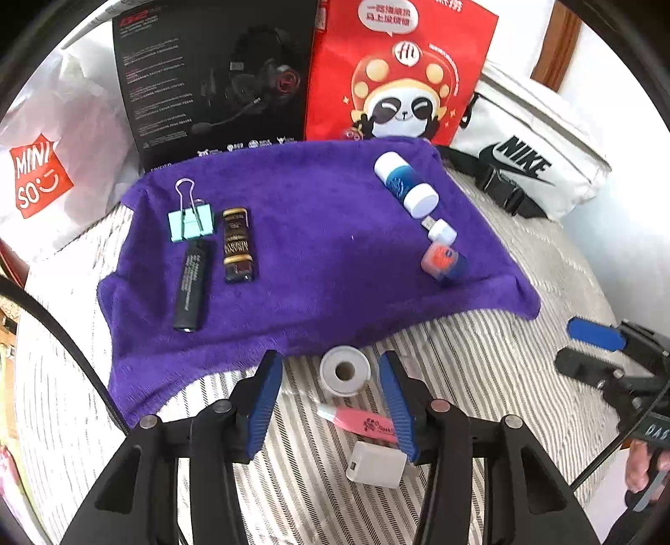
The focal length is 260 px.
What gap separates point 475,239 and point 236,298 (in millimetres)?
233

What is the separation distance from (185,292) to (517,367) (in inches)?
11.58

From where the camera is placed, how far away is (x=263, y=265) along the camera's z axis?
20.2 centimetres

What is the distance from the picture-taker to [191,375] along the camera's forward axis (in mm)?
140

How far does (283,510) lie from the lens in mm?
120

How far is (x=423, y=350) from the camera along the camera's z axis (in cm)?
18.8

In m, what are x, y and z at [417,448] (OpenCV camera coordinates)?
(0.026, 0.047, 0.063)

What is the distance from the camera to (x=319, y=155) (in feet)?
0.84

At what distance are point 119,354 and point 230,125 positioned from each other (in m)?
0.26

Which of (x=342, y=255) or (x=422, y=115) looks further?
(x=422, y=115)

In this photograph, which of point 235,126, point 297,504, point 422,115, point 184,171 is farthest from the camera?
point 422,115

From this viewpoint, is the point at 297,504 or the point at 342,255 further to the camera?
the point at 342,255

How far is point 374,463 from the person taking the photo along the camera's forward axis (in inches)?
4.83

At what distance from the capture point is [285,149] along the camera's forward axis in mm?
242

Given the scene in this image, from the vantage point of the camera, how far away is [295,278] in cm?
20.0

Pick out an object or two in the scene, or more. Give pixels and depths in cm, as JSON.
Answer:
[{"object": "purple towel", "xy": [314, 252], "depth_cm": 21.5}, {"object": "white tape roll", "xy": [344, 375], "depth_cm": 15.0}, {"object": "orange-and-blue tin", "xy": [444, 262], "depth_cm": 20.3}, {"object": "dark gold-lettered bar", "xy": [238, 245], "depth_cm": 19.6}, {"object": "black stick", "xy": [193, 287], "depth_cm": 17.3}, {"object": "striped bedding", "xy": [482, 377], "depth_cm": 18.2}]

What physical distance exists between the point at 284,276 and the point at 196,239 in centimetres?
8.5

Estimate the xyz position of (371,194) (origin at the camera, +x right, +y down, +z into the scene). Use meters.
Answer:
(0.044, -0.105, 0.262)
